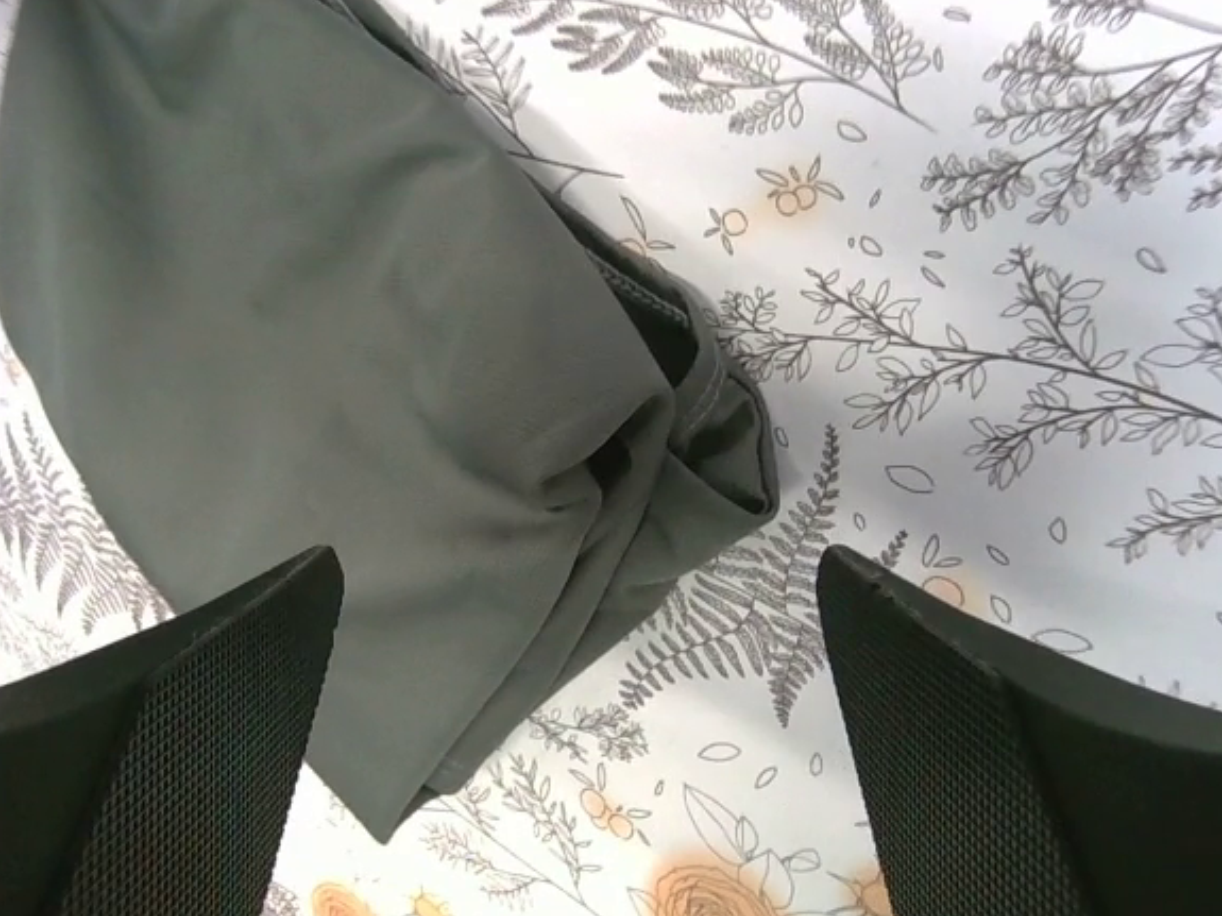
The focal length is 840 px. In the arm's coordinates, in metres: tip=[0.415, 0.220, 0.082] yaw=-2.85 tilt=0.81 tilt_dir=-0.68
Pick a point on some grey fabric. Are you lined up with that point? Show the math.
Grey fabric: at (302, 319)
Where the gripper would land if lowered vertically: (683, 501)
Error right in the picture ≈ -0.112 m
Error up in the picture ≈ 0.036 m
Picture right, in the arm's axes = (cos(yaw), sin(yaw)) = (cos(-2.85), sin(-2.85)) = (-0.958, -0.287)
Picture up, in the arm's axes = (-sin(yaw), cos(yaw)) = (0.287, -0.958)
Move = error right × picture right + error up × picture up = -0.112 × (-0.958, -0.287) + 0.036 × (0.287, -0.958) = (0.118, -0.002) m
Target = tip + move = (0.415, 0.220) + (0.118, -0.002) = (0.533, 0.218) m
Distance to move = √(0.118² + (-0.002)²) = 0.118 m
Lined up (within 0.02 m)? 0.118 ≥ 0.02, so no
